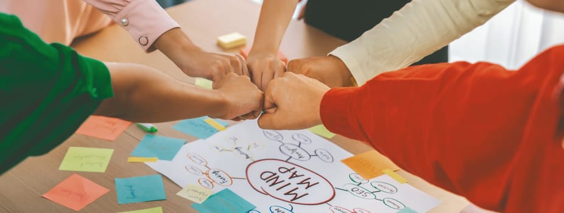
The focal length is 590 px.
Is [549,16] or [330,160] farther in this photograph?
[549,16]

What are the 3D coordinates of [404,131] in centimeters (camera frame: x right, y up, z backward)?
(15, -3, -74)

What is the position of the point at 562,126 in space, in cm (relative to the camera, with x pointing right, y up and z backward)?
(27, -2, -58)

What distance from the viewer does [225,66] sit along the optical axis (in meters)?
1.17

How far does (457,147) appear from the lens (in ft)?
2.18

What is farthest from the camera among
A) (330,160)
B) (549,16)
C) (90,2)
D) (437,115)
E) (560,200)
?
(549,16)

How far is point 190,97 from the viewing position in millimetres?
905

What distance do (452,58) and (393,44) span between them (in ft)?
5.58

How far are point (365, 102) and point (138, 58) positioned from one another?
71 cm

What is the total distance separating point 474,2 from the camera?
45.3 inches

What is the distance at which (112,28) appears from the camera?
1.50 metres

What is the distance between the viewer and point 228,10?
5.31ft

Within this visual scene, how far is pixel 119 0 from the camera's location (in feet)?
3.94

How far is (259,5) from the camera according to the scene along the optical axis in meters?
1.66

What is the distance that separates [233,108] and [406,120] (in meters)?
0.37

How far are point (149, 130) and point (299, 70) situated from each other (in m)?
0.32

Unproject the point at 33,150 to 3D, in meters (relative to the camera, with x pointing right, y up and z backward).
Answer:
(-0.27, -0.05, -0.65)

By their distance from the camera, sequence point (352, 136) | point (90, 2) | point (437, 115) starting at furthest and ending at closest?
1. point (90, 2)
2. point (352, 136)
3. point (437, 115)

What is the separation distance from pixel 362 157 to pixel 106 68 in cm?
50

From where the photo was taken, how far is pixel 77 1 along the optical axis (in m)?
1.41

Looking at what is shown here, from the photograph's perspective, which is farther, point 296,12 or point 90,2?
point 296,12

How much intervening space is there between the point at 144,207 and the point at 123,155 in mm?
158

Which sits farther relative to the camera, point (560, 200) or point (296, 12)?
point (296, 12)
